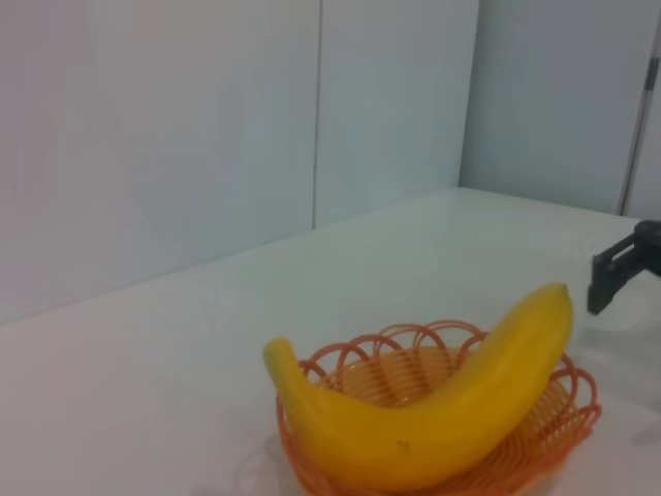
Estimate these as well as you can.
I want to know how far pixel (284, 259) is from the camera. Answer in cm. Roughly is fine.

63

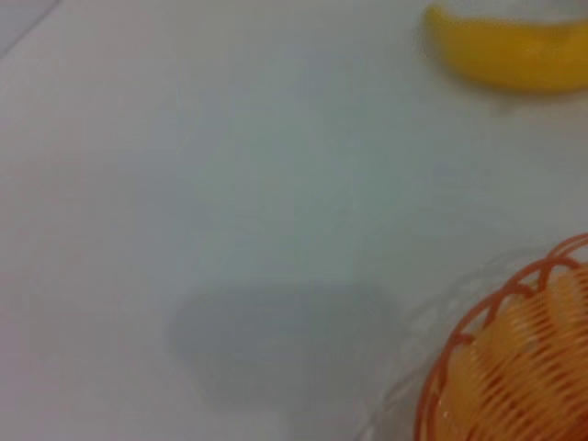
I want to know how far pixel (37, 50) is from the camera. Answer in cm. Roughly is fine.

41

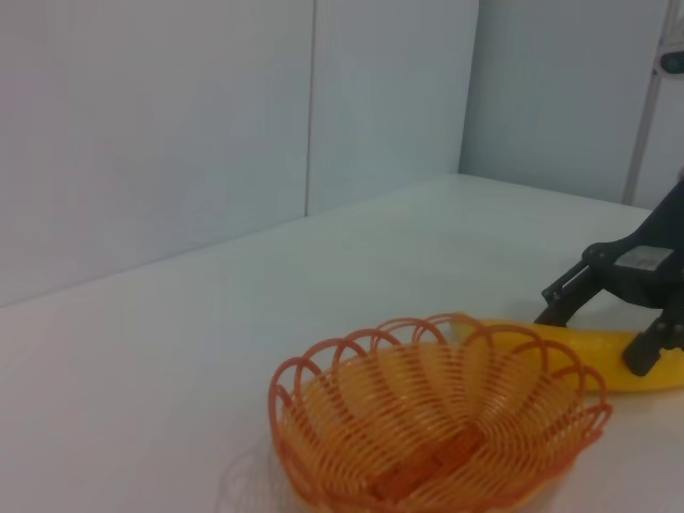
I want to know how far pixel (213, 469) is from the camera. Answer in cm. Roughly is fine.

31

